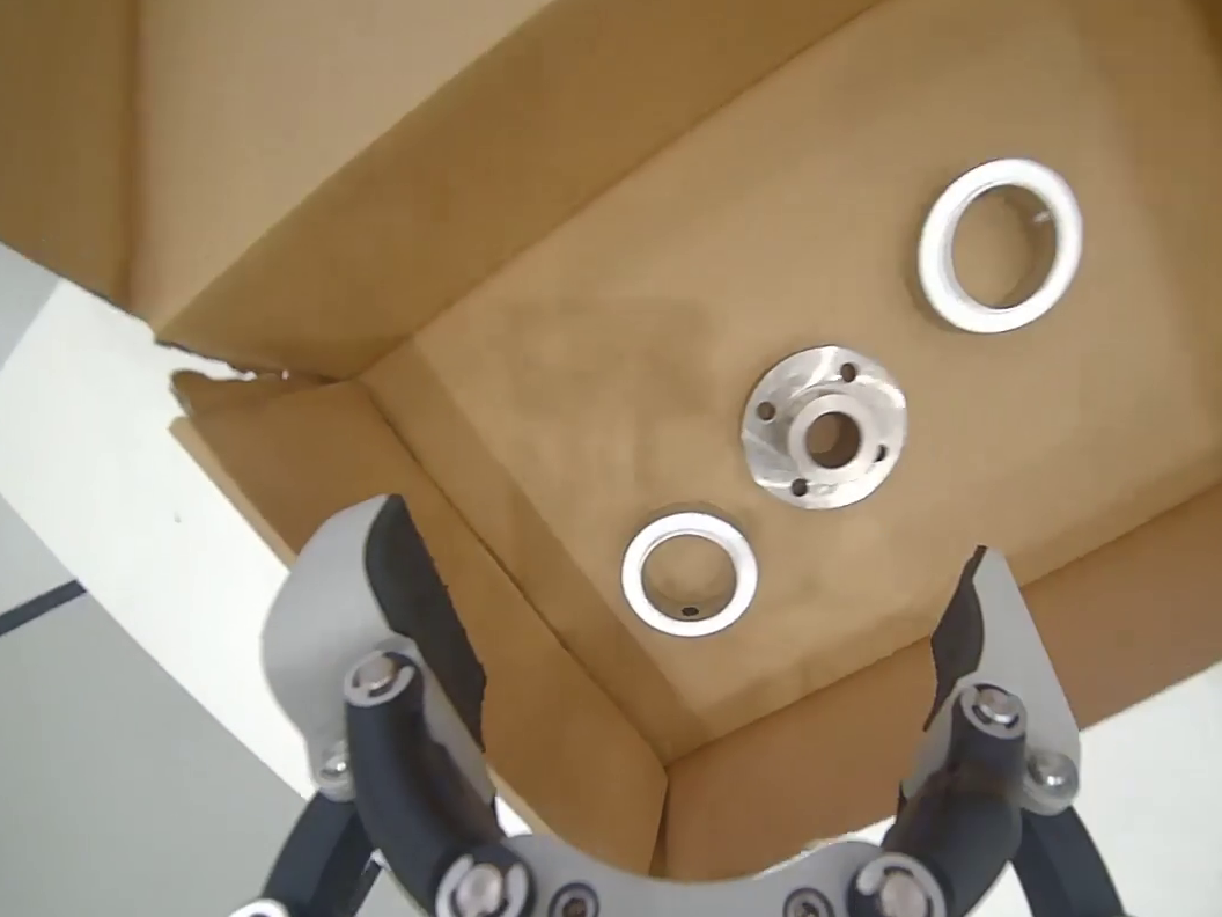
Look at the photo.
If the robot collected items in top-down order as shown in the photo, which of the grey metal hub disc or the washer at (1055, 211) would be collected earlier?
The washer
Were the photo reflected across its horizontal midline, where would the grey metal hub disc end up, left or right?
Right
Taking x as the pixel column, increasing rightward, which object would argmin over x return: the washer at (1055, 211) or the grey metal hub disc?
The grey metal hub disc
